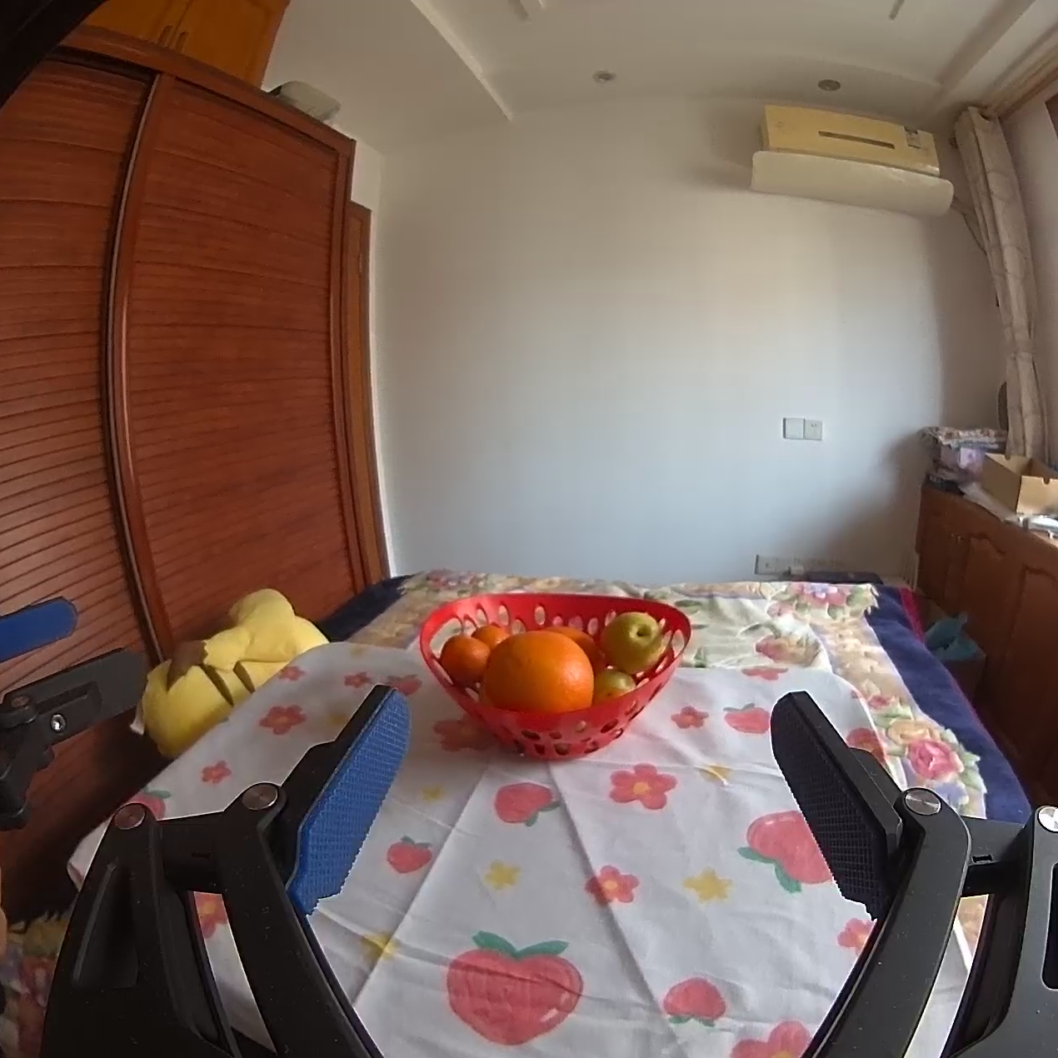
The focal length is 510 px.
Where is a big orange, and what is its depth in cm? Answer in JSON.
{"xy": [536, 671], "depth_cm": 36.4}
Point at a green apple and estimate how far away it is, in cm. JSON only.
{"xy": [634, 641], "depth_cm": 45.9}
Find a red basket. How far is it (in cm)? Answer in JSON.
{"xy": [569, 735], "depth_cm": 38.0}
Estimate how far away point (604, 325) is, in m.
2.010
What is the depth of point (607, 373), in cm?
207.4
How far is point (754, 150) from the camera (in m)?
1.631
